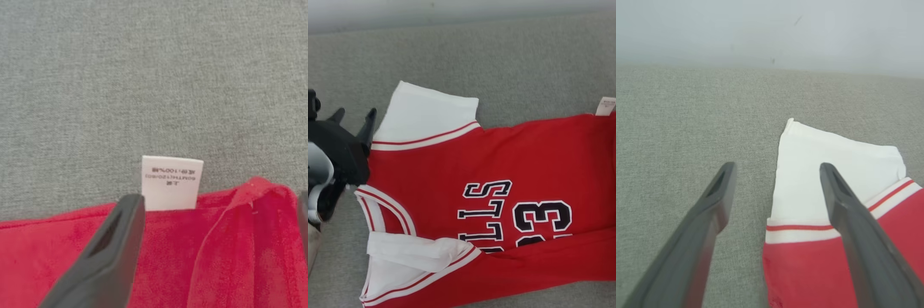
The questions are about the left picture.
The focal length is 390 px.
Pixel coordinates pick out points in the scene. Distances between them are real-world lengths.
<question>distance point (x=205, y=241) and point (x=155, y=137)</question>
<answer>Roughly 2.5 in.</answer>
<question>I'm trying to figure out if point (x=205, y=241) or point (x=155, y=137) is closer to the camera. Which?</question>
<answer>Point (x=205, y=241).</answer>
<question>Camera-to-label seen at (x=173, y=181) range?</question>
<answer>6.8 in from the camera.</answer>
<question>How far is point (x=72, y=68) from where the picture was taken?</question>
<answer>9.4 in or so.</answer>
